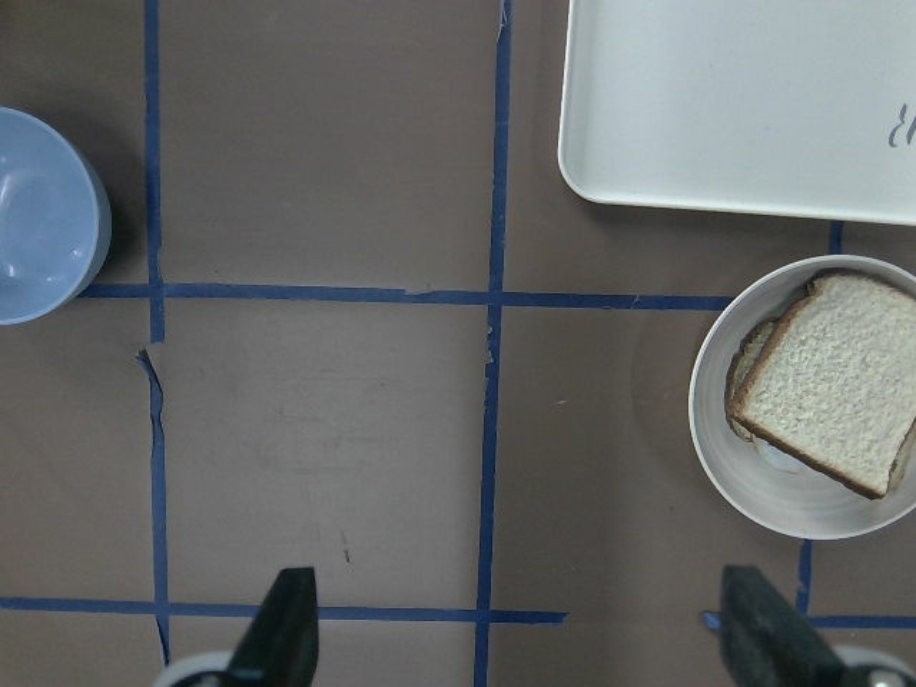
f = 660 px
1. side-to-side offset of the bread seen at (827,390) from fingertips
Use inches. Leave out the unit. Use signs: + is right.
+9.2
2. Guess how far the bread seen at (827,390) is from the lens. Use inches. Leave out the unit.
17.6
